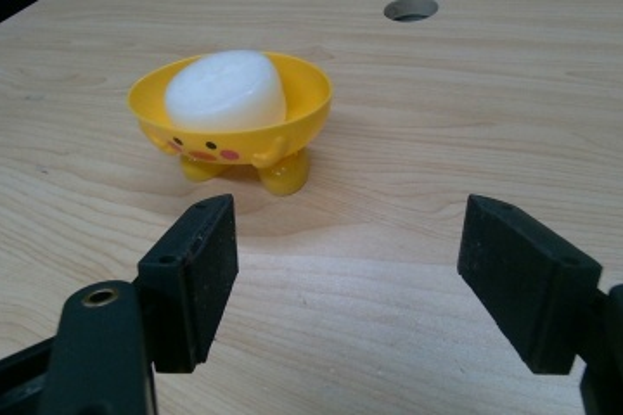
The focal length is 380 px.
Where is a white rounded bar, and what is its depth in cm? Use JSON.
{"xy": [227, 89], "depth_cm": 19.3}
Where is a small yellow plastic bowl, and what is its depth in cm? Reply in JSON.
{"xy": [258, 142], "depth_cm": 18.7}
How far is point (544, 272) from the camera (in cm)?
7.2
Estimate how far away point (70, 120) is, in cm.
32.5
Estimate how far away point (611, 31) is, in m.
0.28
